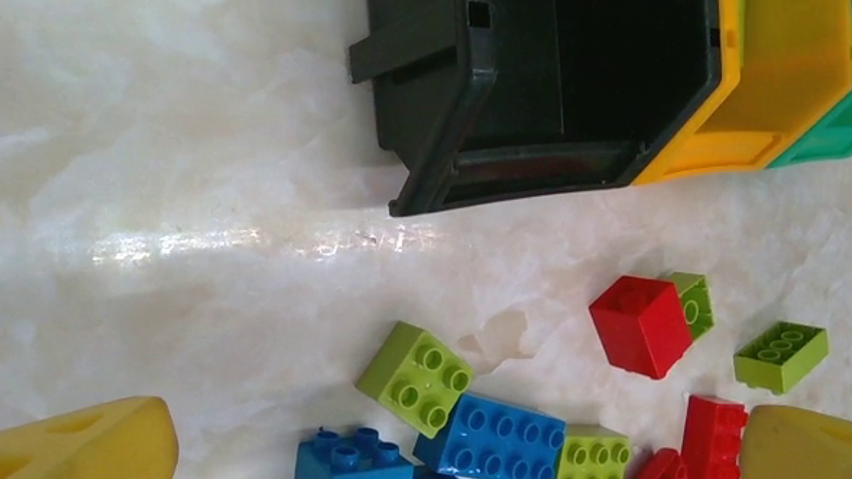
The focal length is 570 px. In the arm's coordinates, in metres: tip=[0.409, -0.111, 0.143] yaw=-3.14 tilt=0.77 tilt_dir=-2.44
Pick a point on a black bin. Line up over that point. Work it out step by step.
Black bin: at (434, 45)
Where the gripper would land: (239, 324)
Offset right in the picture ≈ 0.035 m
Offset up in the picture ≈ 0.086 m
Picture right, in the arm's axes = (cos(yaw), sin(yaw)) = (cos(-3.14), sin(-3.14)) = (-1.000, -0.002)
Picture up, in the arm's axes = (-sin(yaw), cos(yaw)) = (0.002, -1.000)
Move = offset right * picture right + offset up * picture up = 0.035 * (-1.000, -0.002) + 0.086 * (0.002, -1.000) = (-0.035, -0.086) m
Target = tip + move = (0.409, -0.111) + (-0.035, -0.086) = (0.374, -0.197) m
Length of the move = sqrt((-0.035)^2 + (-0.086)^2) = 0.093 m
Lined up before the move (within 0.02 m)? 0.093 >= 0.02, so no
